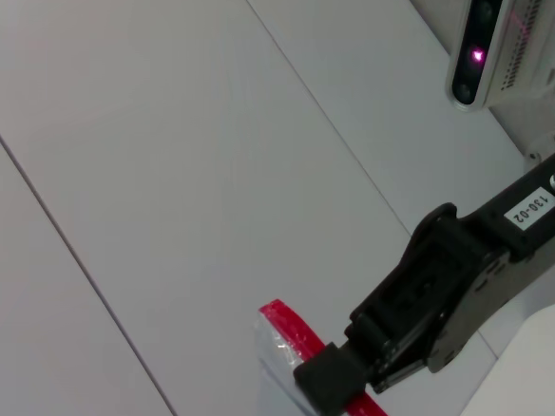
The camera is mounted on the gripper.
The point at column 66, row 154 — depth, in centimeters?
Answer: around 48.9cm
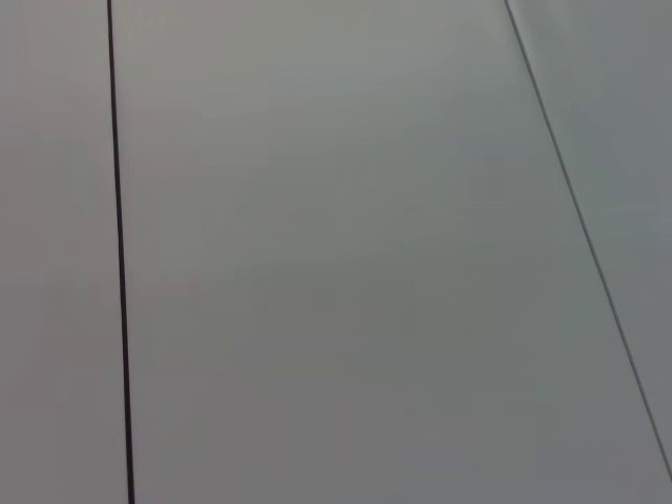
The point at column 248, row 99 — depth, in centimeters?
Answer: around 54.5cm
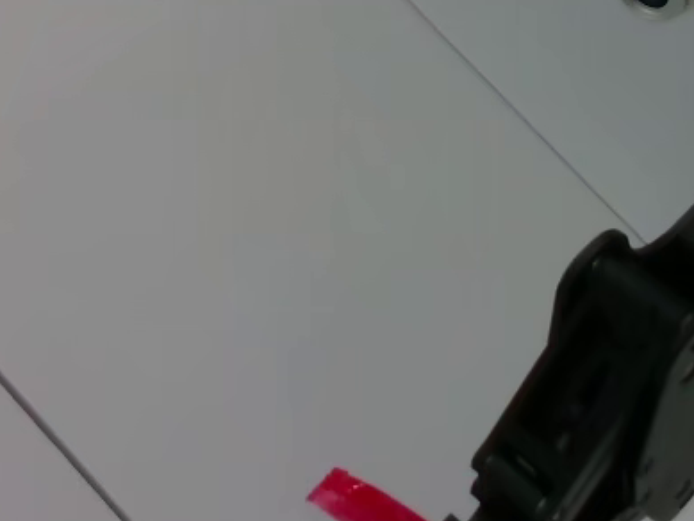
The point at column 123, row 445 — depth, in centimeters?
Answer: around 48.1cm
